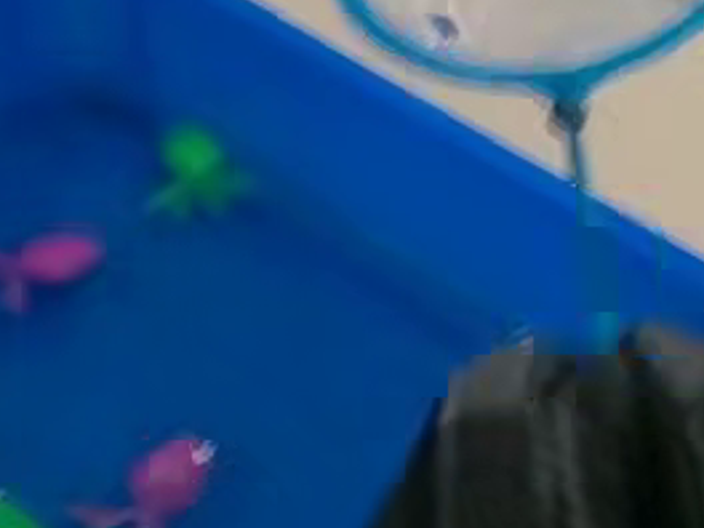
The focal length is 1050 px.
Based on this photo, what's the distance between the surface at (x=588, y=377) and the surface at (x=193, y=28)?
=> ~29.1 centimeters
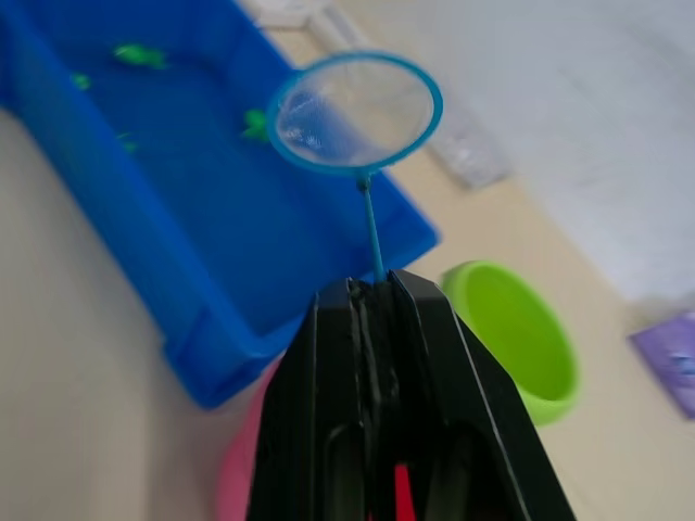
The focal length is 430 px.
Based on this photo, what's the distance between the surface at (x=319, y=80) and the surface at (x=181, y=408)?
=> ~17.2 centimeters
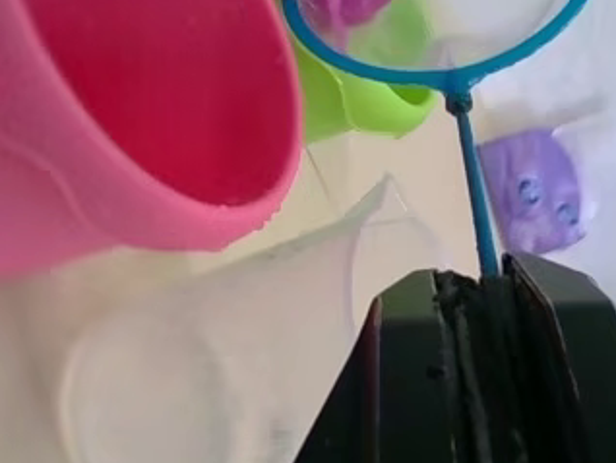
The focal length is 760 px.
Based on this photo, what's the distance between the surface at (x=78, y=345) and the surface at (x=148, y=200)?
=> ~9.2 centimeters
